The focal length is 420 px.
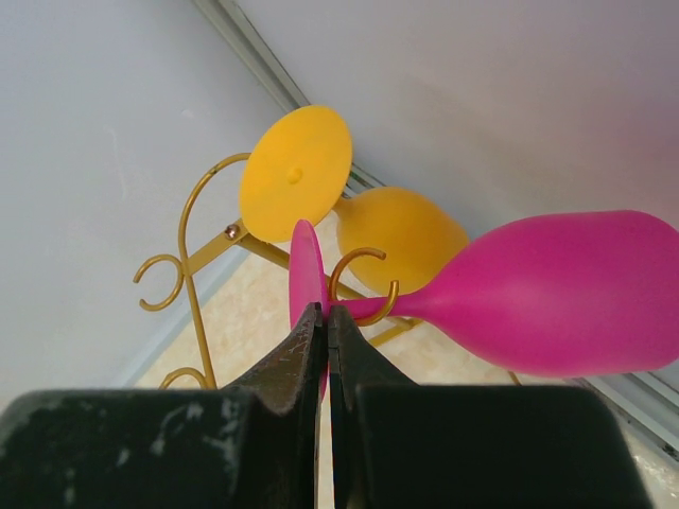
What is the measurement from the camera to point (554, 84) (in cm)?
19.8

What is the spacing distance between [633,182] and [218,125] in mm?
477

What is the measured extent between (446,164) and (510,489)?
1.276 feet

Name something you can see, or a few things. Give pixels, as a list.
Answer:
- wine glass rack (212, 247)
- pink wine glass (552, 292)

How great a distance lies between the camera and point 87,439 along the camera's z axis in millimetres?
31

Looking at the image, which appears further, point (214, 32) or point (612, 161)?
point (214, 32)

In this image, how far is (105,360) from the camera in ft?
2.166

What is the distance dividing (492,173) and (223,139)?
0.378 meters

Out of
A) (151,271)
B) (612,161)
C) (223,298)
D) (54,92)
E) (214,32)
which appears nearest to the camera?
(612,161)

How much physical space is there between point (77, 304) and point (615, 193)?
2.067 ft

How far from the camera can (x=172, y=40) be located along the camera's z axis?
0.456 m

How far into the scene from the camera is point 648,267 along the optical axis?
0.523ft

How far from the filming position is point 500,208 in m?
0.379

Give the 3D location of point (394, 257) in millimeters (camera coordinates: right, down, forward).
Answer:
(36, -1, 271)

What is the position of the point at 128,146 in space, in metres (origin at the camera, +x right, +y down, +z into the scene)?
(-0.252, -0.133, 0.493)

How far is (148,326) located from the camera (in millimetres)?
674

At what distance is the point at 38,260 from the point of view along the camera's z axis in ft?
1.654

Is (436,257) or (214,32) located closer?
(436,257)
